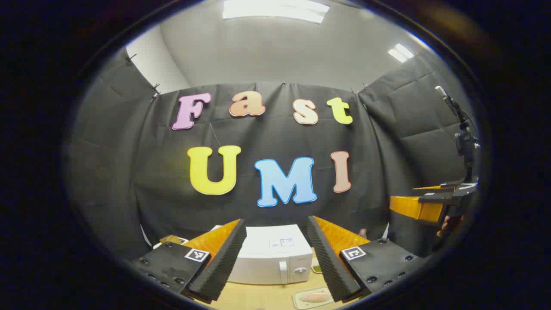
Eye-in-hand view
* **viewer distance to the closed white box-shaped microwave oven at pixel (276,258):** 0.35 metres
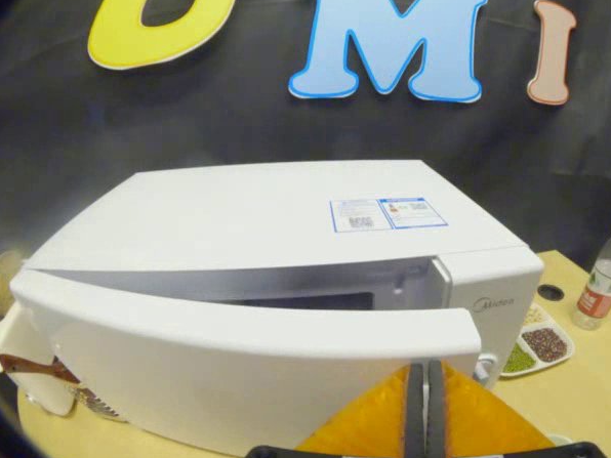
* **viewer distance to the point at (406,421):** 0.09 metres
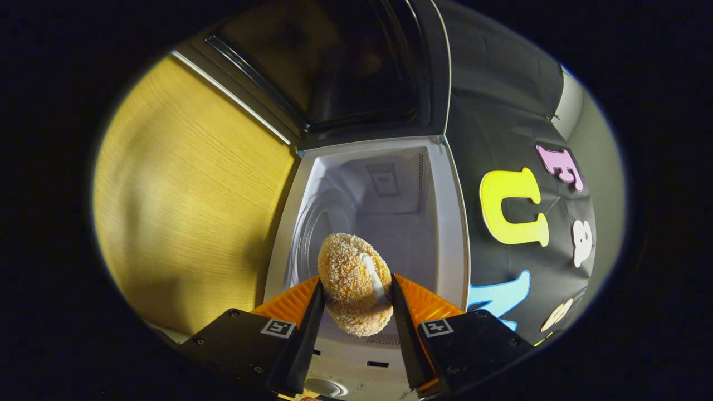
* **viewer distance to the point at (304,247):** 0.22 metres
